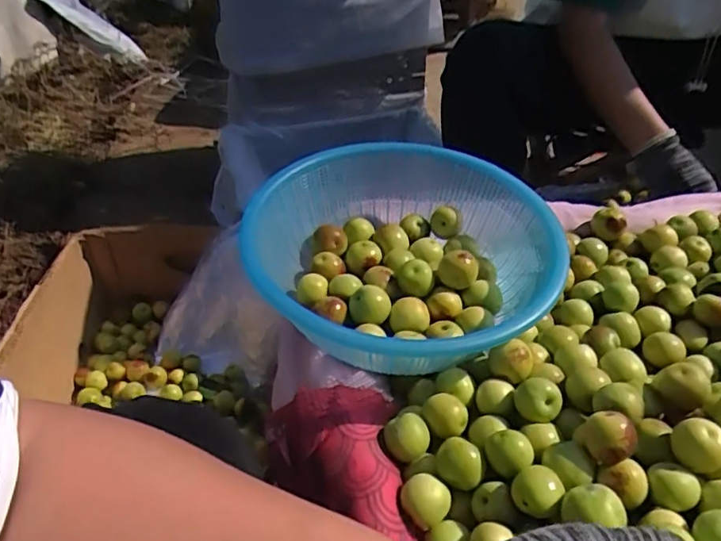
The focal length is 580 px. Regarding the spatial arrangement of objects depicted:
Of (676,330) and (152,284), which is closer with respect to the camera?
(676,330)

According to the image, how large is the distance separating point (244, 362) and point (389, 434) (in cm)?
55.0

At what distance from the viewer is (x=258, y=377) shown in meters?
0.913

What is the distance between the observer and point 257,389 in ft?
3.013

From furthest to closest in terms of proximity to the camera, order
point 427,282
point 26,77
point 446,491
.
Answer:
point 26,77
point 427,282
point 446,491

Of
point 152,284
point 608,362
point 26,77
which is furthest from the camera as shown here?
point 26,77

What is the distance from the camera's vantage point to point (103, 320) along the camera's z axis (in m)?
1.078

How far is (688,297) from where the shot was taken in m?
0.552

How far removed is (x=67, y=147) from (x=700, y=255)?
2006mm

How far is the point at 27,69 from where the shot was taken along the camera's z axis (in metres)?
2.459

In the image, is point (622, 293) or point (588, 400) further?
point (622, 293)

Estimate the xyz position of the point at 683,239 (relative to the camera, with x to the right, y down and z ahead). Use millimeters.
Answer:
(347, -34, 639)

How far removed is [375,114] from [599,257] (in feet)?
2.580

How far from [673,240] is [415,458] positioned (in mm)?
406

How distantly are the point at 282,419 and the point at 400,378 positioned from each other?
10.6 cm

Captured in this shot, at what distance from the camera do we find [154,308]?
1047 millimetres

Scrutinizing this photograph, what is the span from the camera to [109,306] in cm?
108.0

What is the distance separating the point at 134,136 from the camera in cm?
195.3

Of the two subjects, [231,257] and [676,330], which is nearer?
[676,330]

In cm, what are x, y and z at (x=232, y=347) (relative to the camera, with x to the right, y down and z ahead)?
(-21.3, 12.9, 96.0)

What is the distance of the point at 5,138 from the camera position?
1959 millimetres

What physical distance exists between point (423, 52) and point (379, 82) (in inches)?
5.32

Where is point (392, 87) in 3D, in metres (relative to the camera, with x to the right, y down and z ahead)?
(0.069, -0.405, 1.292)
